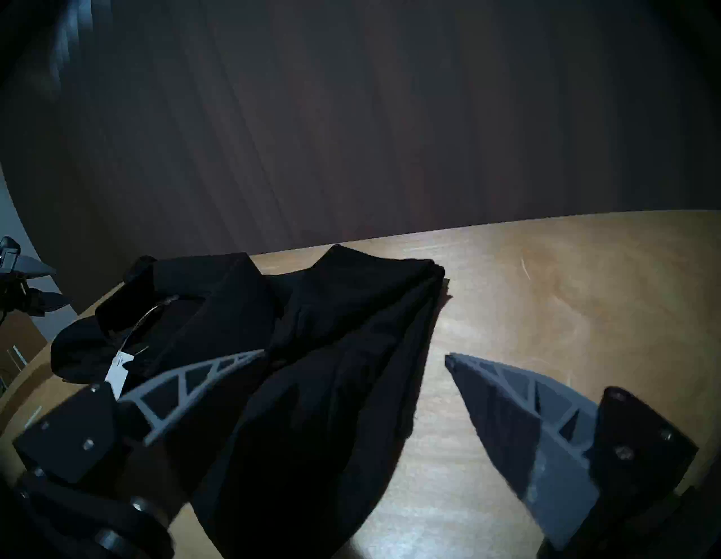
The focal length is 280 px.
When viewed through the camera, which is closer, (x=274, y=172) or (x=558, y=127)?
(x=558, y=127)

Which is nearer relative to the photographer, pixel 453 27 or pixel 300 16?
pixel 453 27

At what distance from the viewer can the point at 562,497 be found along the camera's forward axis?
47 mm

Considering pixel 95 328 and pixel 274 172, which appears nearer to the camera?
pixel 95 328

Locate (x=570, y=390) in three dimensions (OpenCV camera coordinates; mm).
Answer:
(58, 31, 66)

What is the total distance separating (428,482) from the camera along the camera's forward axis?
3.93 inches

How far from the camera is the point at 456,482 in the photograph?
0.316 feet

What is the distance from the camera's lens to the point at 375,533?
0.089m

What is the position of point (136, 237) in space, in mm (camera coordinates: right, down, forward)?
(-1438, -262, 1621)

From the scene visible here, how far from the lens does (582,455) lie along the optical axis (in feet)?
0.153

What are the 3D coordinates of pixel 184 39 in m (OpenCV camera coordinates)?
(-0.605, -0.841, 0.764)

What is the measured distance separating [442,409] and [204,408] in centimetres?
10.2

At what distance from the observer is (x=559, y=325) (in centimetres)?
14.0

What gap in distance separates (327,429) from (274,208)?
1.039m

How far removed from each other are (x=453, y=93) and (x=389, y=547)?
0.818 metres

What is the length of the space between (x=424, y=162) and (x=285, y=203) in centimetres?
52.8

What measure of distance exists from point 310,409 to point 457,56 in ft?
2.601

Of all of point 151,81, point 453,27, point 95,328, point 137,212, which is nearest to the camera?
point 95,328

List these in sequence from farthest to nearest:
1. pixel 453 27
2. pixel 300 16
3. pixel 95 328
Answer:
pixel 300 16
pixel 453 27
pixel 95 328

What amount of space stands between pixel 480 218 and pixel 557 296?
0.700 metres

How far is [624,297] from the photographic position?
13.6cm

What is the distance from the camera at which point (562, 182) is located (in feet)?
2.077

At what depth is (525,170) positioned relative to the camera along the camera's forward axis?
0.662 m
